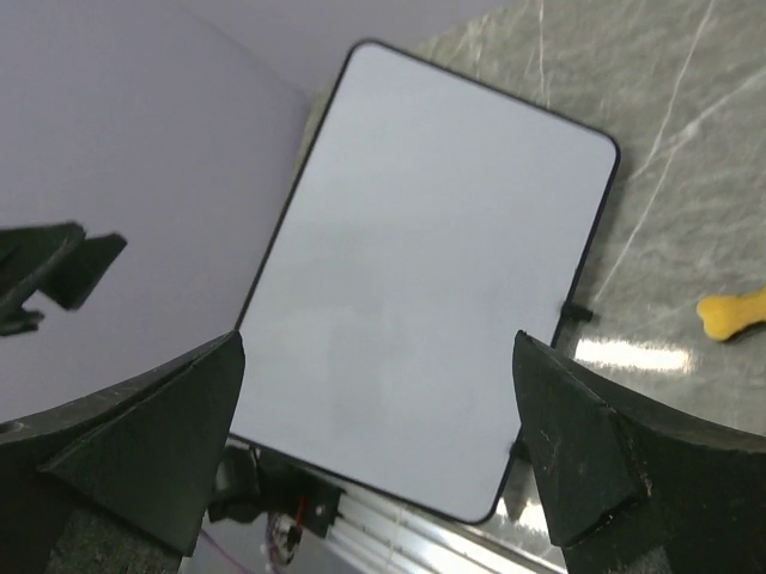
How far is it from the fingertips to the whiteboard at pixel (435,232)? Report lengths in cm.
Estimated at 32.0 centimeters.
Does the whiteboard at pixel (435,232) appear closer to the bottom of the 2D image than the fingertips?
No.
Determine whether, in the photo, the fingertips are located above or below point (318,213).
In the photo, the fingertips are below point (318,213).
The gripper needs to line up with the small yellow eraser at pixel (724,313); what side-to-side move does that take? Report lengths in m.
It's 0.274 meters to the right.
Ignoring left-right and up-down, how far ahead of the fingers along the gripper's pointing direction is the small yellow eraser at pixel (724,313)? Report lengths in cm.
Roughly 14.5 centimeters.
